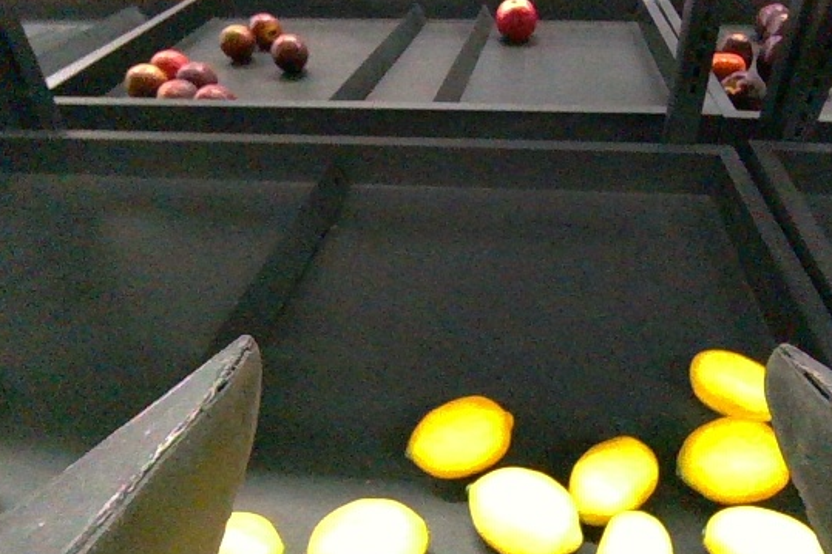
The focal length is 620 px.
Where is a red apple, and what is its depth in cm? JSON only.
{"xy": [516, 17], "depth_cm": 146.7}
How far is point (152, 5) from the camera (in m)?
1.701
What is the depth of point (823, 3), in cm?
77.7
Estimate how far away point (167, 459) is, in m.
0.074
